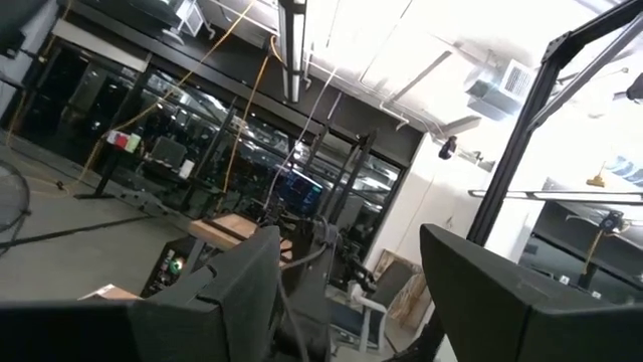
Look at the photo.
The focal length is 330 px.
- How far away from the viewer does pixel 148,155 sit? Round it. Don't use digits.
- Four hundred twenty-two centimetres.
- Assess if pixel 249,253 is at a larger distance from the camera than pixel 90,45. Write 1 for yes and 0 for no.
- 0
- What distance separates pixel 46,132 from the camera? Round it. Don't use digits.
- Four hundred sixty-one centimetres.
